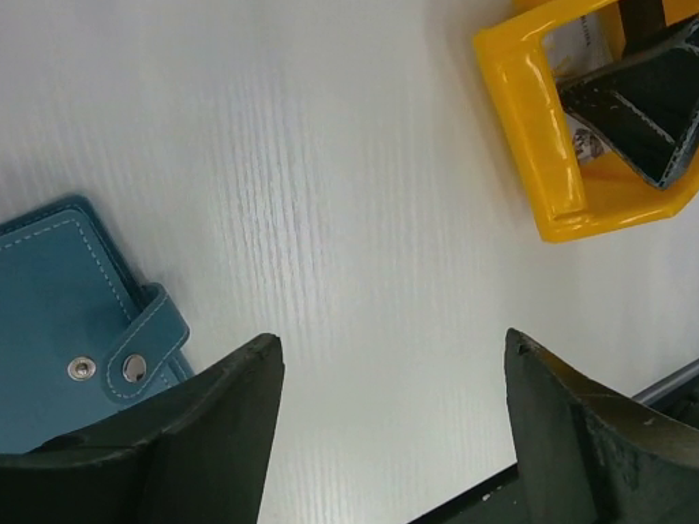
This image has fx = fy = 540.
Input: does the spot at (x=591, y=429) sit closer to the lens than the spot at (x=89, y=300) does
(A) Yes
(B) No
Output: (A) Yes
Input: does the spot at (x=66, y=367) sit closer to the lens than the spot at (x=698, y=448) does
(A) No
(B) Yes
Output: (A) No
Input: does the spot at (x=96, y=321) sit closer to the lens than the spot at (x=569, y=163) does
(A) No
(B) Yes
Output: (B) Yes
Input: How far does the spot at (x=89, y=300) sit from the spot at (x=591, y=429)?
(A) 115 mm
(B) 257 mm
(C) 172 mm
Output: (C) 172 mm
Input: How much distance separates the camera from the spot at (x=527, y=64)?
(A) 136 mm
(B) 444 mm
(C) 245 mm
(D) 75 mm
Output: (C) 245 mm
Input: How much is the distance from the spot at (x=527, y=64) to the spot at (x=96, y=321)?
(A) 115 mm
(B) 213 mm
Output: (B) 213 mm
